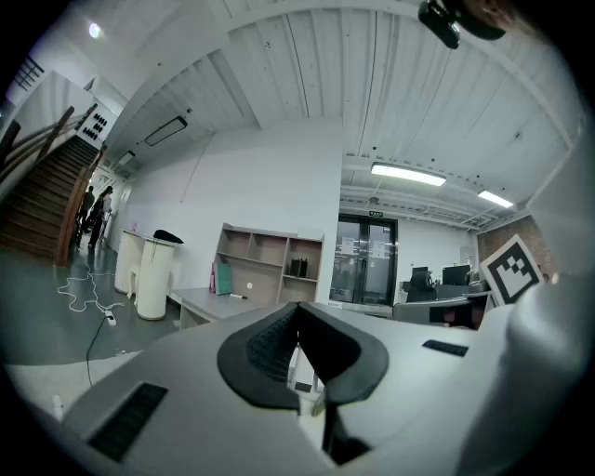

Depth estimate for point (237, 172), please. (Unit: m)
Approx. 1.42m.

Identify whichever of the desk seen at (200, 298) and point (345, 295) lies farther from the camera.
Point (345, 295).

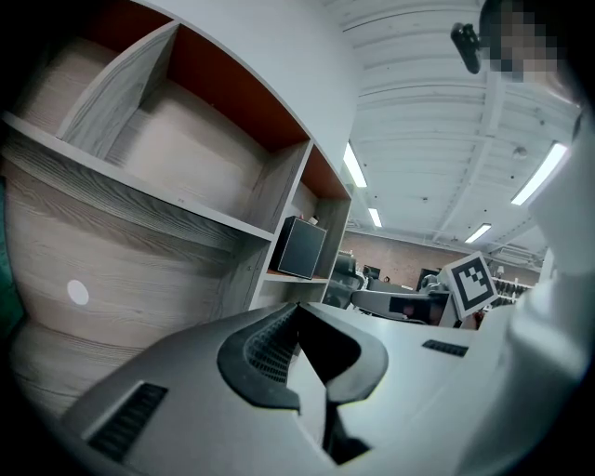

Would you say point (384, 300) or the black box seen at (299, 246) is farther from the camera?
The black box seen at (299, 246).

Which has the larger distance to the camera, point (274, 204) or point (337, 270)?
Point (337, 270).

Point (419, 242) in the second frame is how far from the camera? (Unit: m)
Approx. 3.50m.

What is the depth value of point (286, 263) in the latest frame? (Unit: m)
Approx. 0.27m.

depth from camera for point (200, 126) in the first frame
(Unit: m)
Approx. 1.59m.

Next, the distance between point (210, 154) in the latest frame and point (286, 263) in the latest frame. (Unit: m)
Approx. 0.27m.

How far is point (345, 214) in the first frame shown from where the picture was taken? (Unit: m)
Approx. 3.61m.

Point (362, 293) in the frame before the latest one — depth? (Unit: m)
Approx. 3.12m.

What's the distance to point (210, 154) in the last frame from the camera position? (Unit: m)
Approx. 0.23m.

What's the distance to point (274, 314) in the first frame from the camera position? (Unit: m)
Approx. 0.09m.

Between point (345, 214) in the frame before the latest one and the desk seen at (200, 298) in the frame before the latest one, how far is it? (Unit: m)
Approx. 3.57m.

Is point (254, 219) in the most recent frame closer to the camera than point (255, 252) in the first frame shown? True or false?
True.

